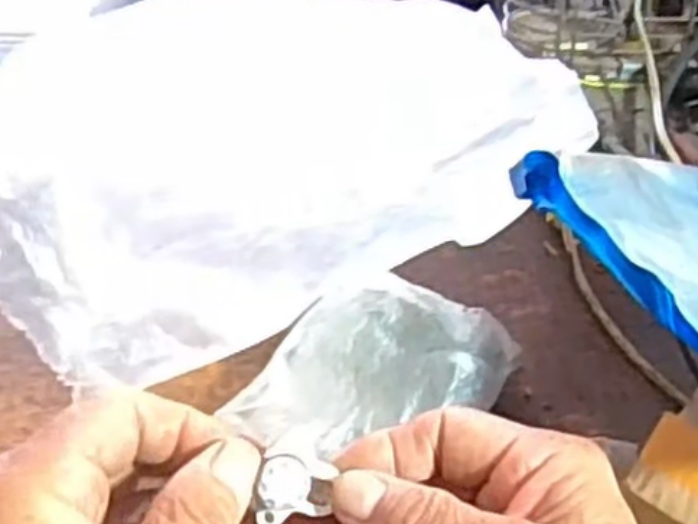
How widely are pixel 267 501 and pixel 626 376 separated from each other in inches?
8.66

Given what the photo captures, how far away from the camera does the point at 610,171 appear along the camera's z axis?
1.452 ft

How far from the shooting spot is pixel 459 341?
425 mm

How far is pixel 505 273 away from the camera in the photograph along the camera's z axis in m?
0.514

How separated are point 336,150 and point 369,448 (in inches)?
9.76

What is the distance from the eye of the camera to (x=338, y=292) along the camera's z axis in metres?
0.452

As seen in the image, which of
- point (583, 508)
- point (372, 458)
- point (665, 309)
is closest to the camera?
point (583, 508)

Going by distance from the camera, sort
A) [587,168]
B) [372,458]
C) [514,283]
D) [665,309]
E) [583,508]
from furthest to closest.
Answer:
1. [514,283]
2. [587,168]
3. [665,309]
4. [372,458]
5. [583,508]

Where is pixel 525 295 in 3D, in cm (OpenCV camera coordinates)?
(9.1, 1.7, 49.9)

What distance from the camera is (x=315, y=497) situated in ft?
1.020

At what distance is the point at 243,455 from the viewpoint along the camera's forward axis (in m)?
0.303

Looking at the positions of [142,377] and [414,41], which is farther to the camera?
[414,41]

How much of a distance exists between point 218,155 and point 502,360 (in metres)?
0.200

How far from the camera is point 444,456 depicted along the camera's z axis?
12.42 inches

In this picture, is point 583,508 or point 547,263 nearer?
point 583,508

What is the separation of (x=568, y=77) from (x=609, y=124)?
149 millimetres

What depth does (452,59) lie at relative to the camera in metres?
0.526

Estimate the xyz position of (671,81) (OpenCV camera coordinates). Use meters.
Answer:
(0.205, -0.115, 0.612)

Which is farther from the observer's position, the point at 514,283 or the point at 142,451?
the point at 514,283

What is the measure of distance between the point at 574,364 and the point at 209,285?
18.0cm

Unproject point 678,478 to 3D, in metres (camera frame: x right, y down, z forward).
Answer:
(0.118, 0.078, 0.342)

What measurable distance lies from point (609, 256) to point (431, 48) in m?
0.192

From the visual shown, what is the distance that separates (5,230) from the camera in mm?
404
